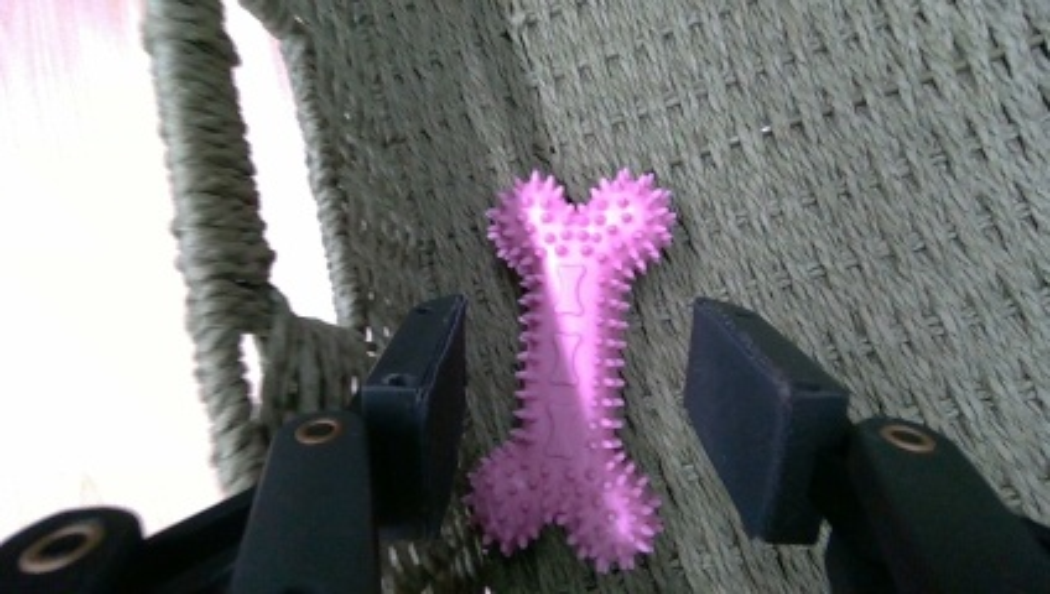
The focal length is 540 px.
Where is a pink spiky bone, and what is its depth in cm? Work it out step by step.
Pixel: (558, 476)
Edge pixels: (562, 526), (576, 202)
Size in pixels = √((576 − 562)² + (526 − 202)²) = 324 px
Real size ≈ 9.4 cm
Depth = focal length × real size ÷ size in pixels = 540 × 9.4 ÷ 324 = 15.7 cm
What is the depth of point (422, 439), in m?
0.070
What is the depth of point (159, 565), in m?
0.056
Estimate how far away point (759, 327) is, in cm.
9.0
